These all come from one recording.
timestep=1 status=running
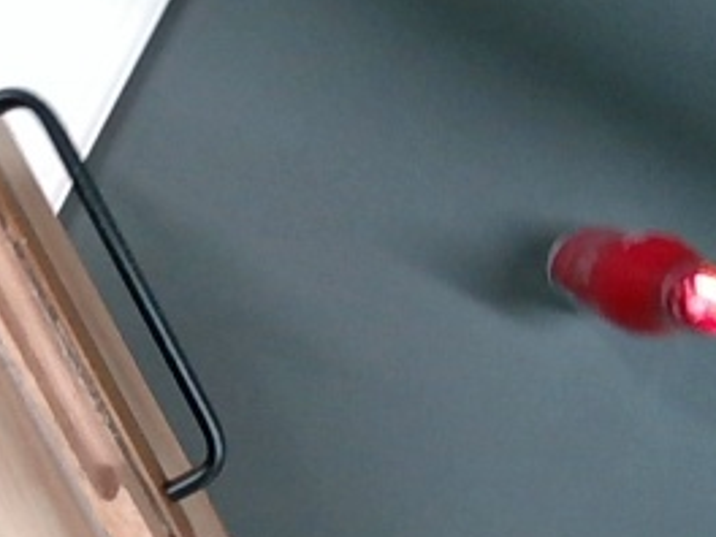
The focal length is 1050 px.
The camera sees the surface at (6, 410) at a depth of 44.0 cm.
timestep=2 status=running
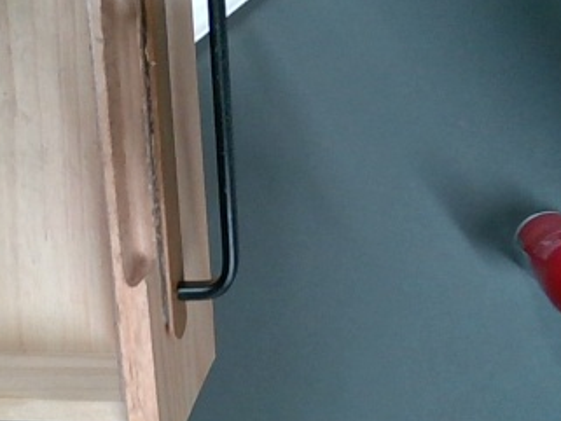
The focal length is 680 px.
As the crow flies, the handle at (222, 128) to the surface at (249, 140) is 26.8 cm.
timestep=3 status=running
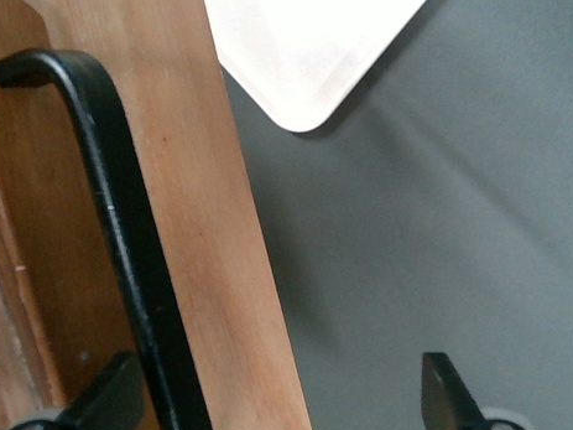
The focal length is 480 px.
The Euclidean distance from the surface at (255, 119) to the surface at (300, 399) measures 24.0 cm.
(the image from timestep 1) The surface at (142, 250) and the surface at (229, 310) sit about 6.6 cm from each other.
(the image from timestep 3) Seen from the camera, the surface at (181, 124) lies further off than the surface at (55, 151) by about 5.7 cm.
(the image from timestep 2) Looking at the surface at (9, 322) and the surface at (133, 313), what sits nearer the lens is the surface at (133, 313).
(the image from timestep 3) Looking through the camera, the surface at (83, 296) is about 14.5 cm away.
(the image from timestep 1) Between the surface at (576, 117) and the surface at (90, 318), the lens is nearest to the surface at (90, 318).
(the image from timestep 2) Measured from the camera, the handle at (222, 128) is 30.9 cm away.
